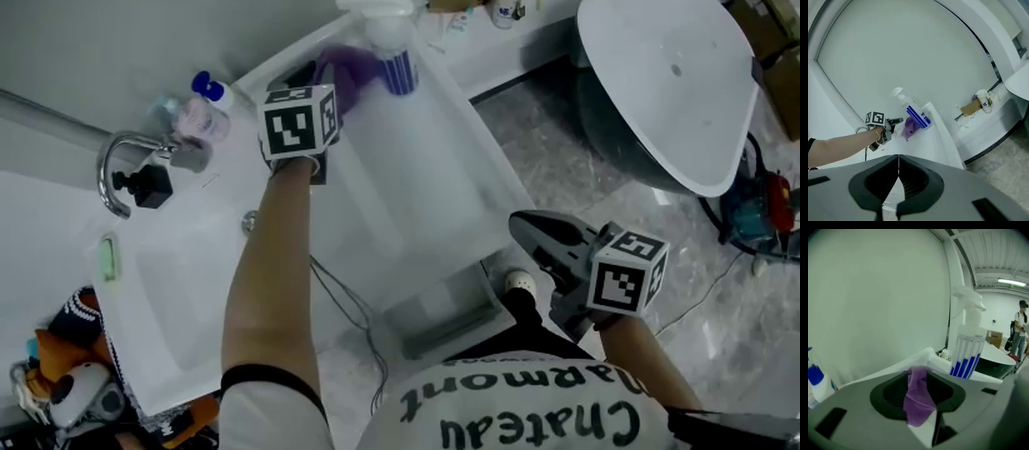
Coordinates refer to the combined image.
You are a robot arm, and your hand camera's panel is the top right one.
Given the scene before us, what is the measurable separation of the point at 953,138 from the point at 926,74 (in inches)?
23.51

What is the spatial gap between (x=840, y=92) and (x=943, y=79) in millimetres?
1206

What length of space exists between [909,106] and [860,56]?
801mm

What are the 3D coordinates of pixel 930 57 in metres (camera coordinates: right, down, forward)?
(0.113, -0.449, 0.622)

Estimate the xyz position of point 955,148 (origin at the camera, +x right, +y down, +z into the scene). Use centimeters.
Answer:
(9.2, 8.8, 17.3)

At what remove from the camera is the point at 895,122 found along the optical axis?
392 mm

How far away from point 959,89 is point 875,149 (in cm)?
94.3

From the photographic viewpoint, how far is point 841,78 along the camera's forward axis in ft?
2.10

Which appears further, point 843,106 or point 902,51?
point 843,106

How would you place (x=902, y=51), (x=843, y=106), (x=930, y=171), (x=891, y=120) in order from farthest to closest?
(x=843, y=106) → (x=902, y=51) → (x=891, y=120) → (x=930, y=171)

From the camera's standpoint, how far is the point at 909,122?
1.574 ft

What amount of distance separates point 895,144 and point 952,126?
0.50 meters

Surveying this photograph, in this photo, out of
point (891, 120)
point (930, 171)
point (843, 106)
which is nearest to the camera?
point (930, 171)

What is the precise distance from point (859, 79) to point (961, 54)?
100.7cm

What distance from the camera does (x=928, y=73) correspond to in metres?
0.67

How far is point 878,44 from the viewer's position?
560 millimetres

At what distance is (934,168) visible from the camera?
2.80 inches

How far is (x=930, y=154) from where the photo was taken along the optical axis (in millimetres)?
217

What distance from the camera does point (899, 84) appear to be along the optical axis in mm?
696

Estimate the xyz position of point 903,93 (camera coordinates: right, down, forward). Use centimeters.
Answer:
(-6.6, -7.8, 34.5)

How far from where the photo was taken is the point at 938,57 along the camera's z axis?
2.042 feet

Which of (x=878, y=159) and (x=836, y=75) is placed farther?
(x=836, y=75)

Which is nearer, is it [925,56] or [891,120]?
[891,120]
